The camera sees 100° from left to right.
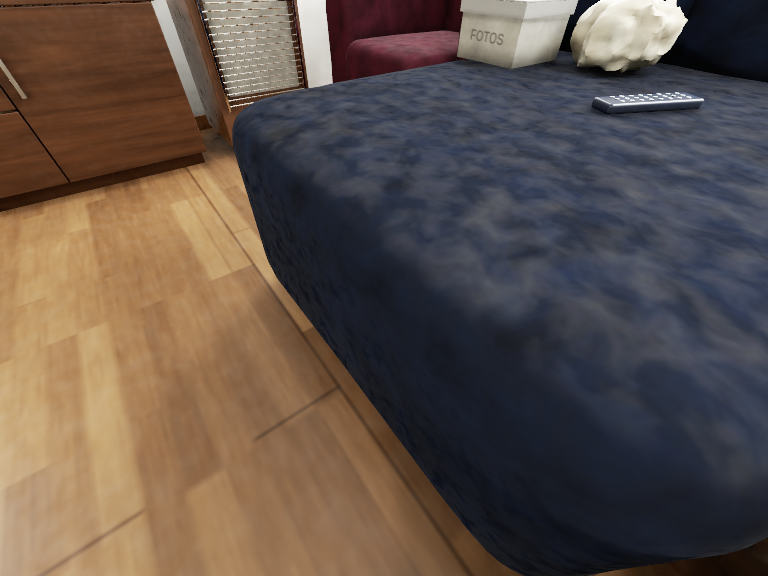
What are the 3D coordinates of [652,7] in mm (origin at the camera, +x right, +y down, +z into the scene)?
(577, -603, 694)

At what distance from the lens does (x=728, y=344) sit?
0.232 metres

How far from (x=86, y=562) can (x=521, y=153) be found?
896 mm

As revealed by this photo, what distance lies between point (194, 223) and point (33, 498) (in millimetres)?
835

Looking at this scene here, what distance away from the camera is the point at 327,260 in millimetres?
434

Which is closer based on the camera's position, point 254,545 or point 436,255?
point 436,255

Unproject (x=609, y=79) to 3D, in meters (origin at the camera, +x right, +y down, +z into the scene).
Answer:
(0.540, -0.499, 0.773)

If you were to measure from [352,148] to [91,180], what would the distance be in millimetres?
1401

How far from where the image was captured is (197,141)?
54.39 inches

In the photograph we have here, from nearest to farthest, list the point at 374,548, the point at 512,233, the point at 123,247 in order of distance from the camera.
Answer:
the point at 512,233 → the point at 374,548 → the point at 123,247

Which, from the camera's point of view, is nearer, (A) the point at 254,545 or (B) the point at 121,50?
(A) the point at 254,545

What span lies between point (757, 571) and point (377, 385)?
2.144 feet

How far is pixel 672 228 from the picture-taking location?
330mm

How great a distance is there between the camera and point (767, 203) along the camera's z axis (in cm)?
36.6

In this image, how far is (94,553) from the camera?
1.657 ft

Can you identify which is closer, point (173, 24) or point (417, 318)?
point (417, 318)

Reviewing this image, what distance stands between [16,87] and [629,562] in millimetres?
1720

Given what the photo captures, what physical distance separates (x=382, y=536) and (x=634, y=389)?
486 mm

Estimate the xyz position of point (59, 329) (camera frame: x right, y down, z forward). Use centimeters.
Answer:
(-81.4, 10.4, 81.0)

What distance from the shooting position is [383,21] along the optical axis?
1350mm

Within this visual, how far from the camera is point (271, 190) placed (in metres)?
0.512

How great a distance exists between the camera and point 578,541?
26.4 cm

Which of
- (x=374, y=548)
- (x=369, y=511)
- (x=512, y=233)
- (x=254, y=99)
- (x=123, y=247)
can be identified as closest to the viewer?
(x=512, y=233)
